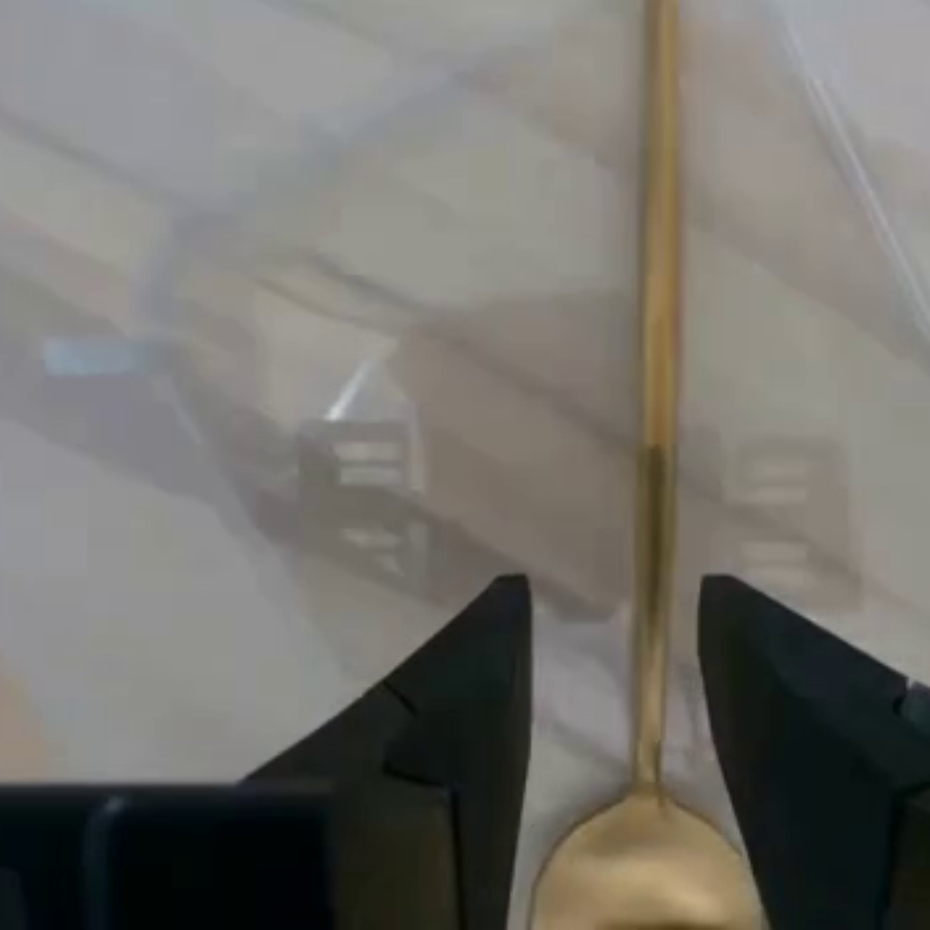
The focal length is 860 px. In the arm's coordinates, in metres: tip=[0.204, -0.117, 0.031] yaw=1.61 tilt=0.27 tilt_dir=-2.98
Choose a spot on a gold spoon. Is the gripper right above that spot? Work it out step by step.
Gold spoon: at (648, 455)
Where the gripper would land: (616, 541)
Gap right in the picture ≈ 0.006 m
Gap up in the picture ≈ 0.015 m
Picture right, in the arm's axes = (cos(yaw), sin(yaw)) = (cos(1.61), sin(1.61)) = (-0.039, 0.999)
Picture up, in the arm's axes = (-sin(yaw), cos(yaw)) = (-0.999, -0.039)
Move = gap right * picture right + gap up * picture up = 0.006 * (-0.039, 0.999) + 0.015 * (-0.999, -0.039) = (-0.015, 0.005) m
Target = tip + move = (0.204, -0.117) + (-0.015, 0.005) = (0.189, -0.112) m
Distance to move = sqrt((-0.015)^2 + 0.005^2) = 0.016 m
Lined up (within 0.02 m)? 0.016 < 0.02, so yes
